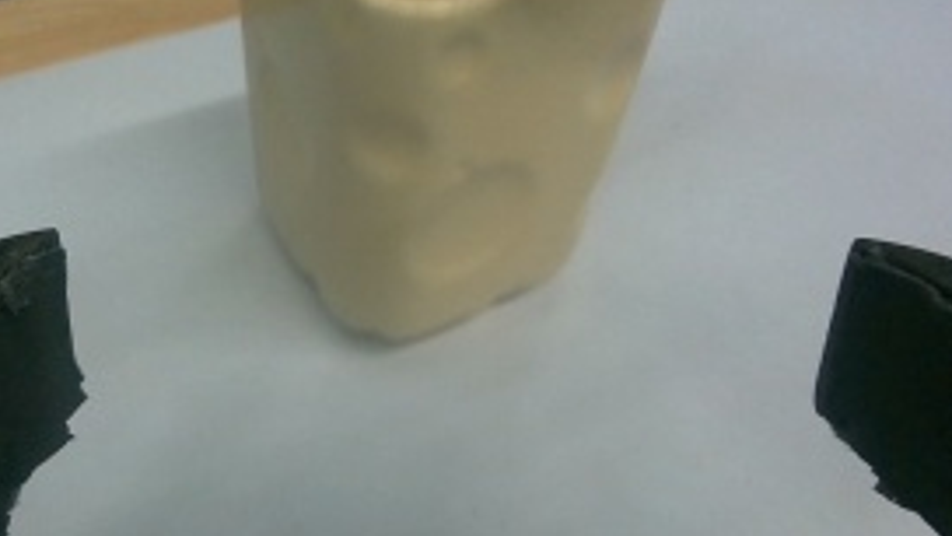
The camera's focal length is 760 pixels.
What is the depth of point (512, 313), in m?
0.23
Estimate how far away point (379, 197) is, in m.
0.17
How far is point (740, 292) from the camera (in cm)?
24.0
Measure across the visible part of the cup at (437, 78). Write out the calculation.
Actual size ≈ 9.8 cm
Opposite edges: (251, 96), (642, 60)
Size in the image = √((642 - 251)² + (96 - 60)²) = 393 px
